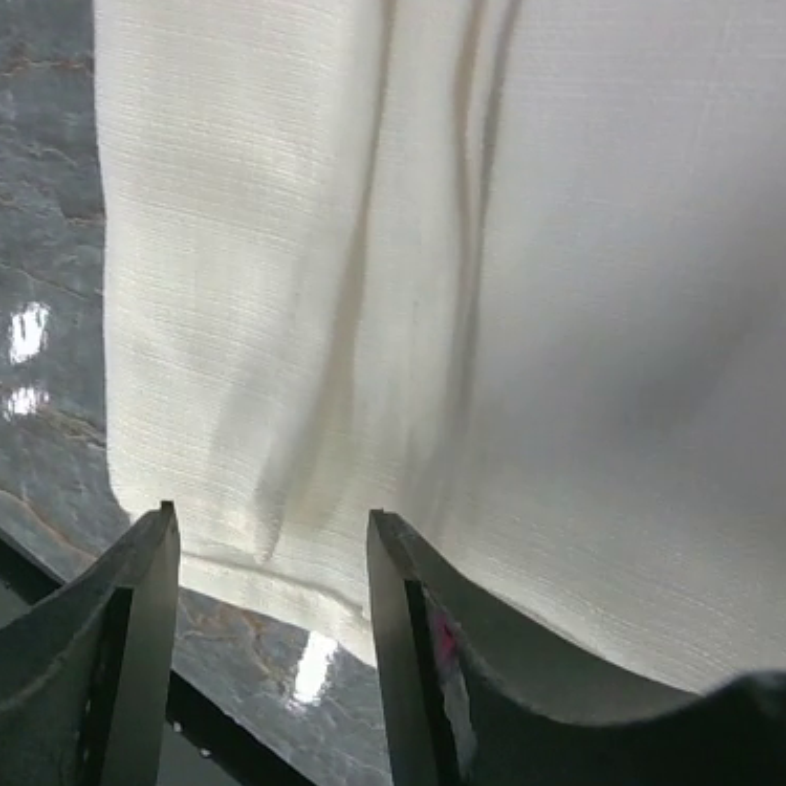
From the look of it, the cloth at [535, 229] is 0.132 metres from the camera.
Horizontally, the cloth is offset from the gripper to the right.
